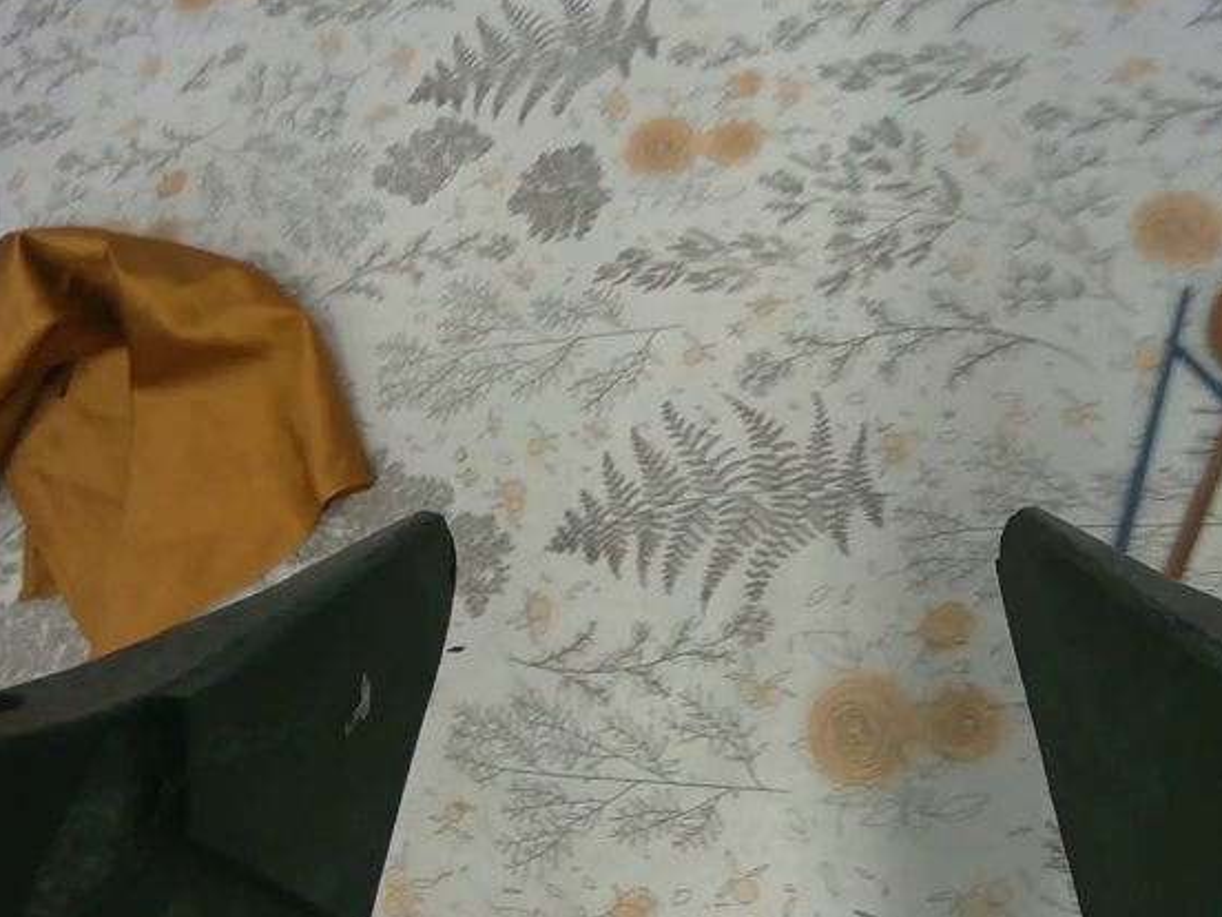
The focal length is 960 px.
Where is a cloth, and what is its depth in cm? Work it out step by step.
Location: (111, 364)
Endpoints: (58, 595), (125, 235)
Span in pixels = √((125 - 58)² + (595 - 235)²) = 366 px
True span ≈ 19.2 cm
Depth = focal length · true span / span in pixels = 960 · 19.2 / 366 = 50.4 cm
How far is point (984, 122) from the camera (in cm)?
47.6
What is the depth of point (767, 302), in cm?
46.8
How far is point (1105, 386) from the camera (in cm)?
41.6
